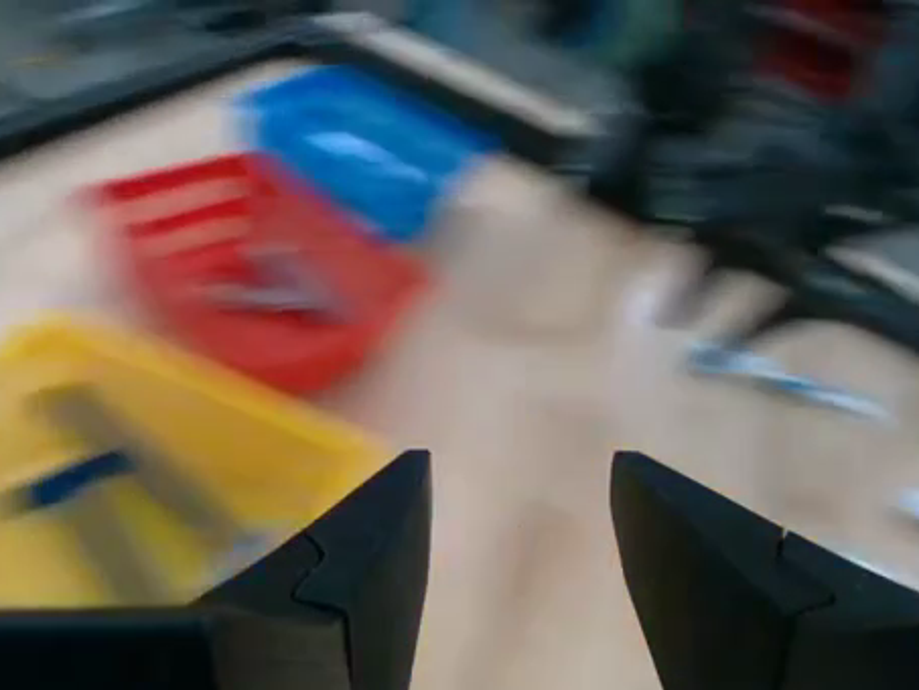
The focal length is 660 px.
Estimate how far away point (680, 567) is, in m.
0.079
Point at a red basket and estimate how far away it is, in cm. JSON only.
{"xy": [214, 205], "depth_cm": 39.8}
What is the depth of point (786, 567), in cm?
6.5
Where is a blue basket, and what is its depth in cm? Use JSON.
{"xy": [335, 104], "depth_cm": 53.1}
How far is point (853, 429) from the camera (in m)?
0.491
